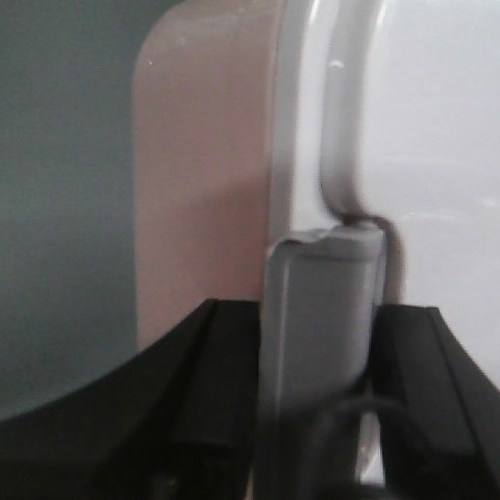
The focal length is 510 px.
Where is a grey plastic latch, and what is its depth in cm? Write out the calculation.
Position in the image: (325, 275)
Edge pixels: (260, 359), (365, 365)
Size in the image = sqrt((365 - 260)**2 + (365 - 359)**2) = 105 px
Actual size ~ 1.9 cm
Depth = focal length * actual size / size in the image = 510 * 1.9 / 105 = 9.2 cm
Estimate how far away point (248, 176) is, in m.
0.105
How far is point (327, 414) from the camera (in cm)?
9.8
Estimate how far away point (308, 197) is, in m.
0.101
